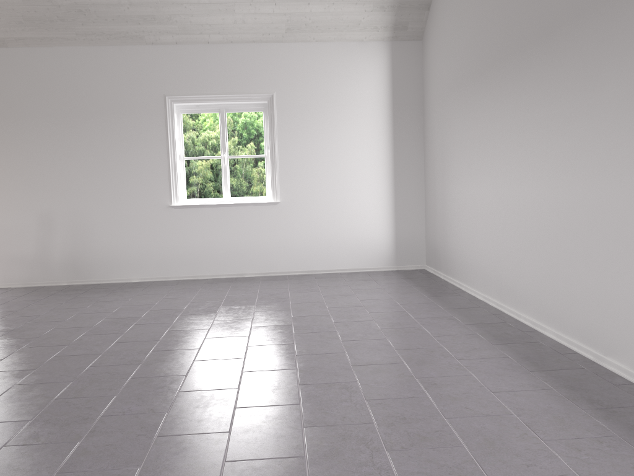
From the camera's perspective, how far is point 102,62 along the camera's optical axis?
6.07 meters

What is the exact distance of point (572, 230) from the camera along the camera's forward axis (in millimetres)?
3216

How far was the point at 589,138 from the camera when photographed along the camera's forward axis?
9.85 feet

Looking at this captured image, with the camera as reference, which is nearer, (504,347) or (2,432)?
(2,432)

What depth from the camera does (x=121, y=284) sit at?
6.13 m

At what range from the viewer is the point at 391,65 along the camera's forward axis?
248 inches

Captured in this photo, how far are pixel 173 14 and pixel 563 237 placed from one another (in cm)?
452

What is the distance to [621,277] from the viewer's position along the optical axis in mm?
2771

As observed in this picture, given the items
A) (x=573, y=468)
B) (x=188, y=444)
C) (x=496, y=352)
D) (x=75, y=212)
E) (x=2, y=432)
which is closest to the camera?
(x=573, y=468)

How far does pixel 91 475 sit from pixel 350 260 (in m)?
4.68

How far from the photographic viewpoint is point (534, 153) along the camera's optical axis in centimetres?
365

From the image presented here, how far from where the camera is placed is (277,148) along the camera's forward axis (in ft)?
20.6

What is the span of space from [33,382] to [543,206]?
10.5 feet

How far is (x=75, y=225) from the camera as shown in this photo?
6.20 m

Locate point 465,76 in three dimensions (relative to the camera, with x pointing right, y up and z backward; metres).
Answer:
(1.33, 1.44, -4.92)

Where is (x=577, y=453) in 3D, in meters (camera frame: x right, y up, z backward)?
(0.95, -0.79, -2.01)

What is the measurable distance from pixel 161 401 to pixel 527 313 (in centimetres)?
255

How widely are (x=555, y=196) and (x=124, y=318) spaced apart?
3.34 m

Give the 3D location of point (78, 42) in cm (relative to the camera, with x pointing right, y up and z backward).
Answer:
(-260, 213, -598)

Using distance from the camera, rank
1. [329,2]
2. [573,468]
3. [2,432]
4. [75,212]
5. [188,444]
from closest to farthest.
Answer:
[573,468], [188,444], [2,432], [329,2], [75,212]

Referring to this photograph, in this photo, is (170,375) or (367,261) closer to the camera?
(170,375)

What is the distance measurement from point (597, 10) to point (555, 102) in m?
0.60

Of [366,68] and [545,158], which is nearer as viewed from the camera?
[545,158]
